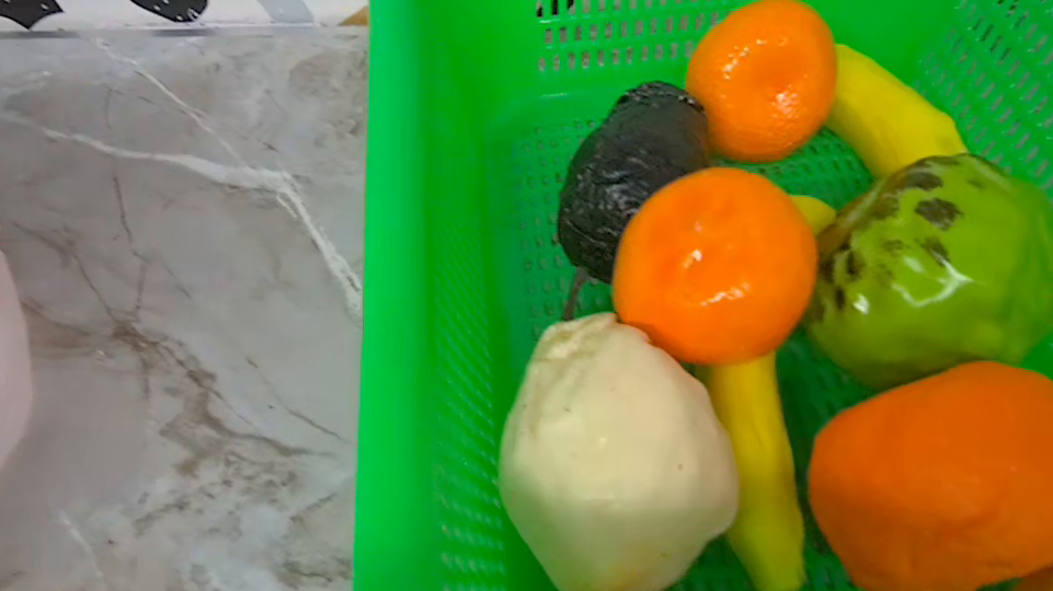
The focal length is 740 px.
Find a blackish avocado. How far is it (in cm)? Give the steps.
Pixel: (626, 174)
Opposite edges: (562, 249), (693, 98)
Size in pixels = sqrt((693 - 562)**2 + (249 - 98)**2) = 200 px
Actual size ~ 7.5 cm
Depth = focal length * actual size / size in pixels = 740 * 7.5 / 200 = 27.8 cm
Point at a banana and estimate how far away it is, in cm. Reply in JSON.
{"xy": [760, 466], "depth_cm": 22.8}
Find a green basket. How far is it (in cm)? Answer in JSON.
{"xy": [426, 304], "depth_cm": 20.0}
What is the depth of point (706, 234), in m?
0.218
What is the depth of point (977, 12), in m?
0.302
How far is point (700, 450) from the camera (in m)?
0.200
